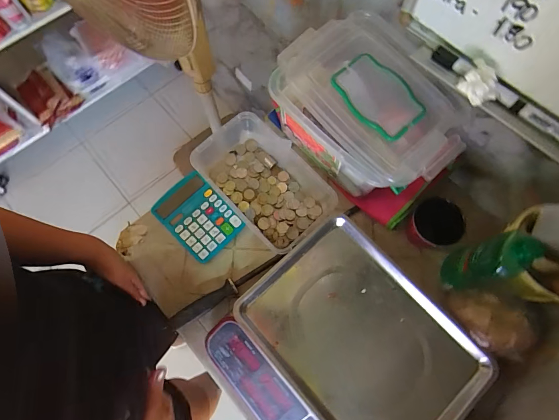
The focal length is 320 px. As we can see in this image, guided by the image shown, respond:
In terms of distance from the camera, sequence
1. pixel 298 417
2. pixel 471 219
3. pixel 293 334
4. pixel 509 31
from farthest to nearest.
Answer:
pixel 293 334
pixel 471 219
pixel 298 417
pixel 509 31

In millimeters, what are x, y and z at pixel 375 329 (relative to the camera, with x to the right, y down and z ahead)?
(302, 379, 996)

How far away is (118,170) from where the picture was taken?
5.025ft

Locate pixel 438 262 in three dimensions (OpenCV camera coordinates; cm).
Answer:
(30.2, 10.1, 60.1)

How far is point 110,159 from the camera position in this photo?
150.5 cm

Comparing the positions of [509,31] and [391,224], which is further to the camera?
[391,224]

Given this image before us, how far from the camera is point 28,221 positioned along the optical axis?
444 millimetres

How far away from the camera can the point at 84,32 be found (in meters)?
1.258

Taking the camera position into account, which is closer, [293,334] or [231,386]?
[231,386]

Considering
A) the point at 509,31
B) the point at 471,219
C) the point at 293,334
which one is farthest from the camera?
the point at 293,334

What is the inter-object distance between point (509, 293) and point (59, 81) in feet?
5.251

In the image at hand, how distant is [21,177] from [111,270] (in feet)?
4.272

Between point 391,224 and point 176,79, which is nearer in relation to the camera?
point 391,224

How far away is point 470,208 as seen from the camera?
64.9 cm

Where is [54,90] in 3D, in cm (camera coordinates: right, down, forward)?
(-89.7, -47.5, 125.4)

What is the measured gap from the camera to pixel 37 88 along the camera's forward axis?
1253 millimetres

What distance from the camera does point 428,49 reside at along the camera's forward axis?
1.563 ft

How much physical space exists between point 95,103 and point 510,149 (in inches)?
60.25

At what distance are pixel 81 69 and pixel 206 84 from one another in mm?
706

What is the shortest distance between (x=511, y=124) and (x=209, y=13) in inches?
35.93

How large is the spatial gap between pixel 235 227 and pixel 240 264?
72 mm

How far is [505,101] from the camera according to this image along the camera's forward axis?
1.429 ft

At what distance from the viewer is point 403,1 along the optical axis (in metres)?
0.472
